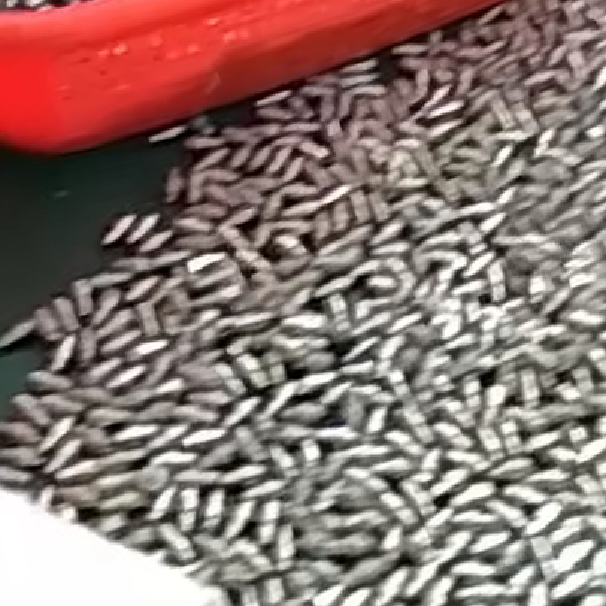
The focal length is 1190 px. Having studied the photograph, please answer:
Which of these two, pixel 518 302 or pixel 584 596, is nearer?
pixel 584 596

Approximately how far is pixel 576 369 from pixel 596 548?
0.044 meters

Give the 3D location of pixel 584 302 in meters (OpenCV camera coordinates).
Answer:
(0.072, 0.000, 0.304)

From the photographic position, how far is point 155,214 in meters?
0.319

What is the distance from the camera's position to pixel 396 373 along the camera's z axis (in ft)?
0.978

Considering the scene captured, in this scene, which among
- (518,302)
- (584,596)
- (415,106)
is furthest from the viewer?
(415,106)

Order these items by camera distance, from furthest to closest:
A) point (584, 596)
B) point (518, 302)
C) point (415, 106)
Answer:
point (415, 106) > point (518, 302) > point (584, 596)

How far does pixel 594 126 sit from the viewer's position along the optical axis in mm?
342

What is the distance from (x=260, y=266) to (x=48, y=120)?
2.60 inches

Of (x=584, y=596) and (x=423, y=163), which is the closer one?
(x=584, y=596)

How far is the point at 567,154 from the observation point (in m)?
0.337

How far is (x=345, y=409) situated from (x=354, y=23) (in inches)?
4.27

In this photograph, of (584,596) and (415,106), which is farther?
(415,106)

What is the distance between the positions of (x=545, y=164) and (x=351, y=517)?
11.8cm

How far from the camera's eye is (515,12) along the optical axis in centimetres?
36.2

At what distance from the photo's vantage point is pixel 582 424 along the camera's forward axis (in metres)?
0.295

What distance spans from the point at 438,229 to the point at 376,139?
34mm

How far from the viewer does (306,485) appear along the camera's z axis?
0.284m

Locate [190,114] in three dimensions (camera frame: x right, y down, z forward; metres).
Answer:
(-0.032, -0.053, 0.330)

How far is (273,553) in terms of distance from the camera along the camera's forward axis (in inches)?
10.89

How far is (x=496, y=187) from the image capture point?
33.0 centimetres

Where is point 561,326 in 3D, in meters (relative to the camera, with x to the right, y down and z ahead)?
(0.065, 0.006, 0.302)

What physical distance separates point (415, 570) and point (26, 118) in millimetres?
145
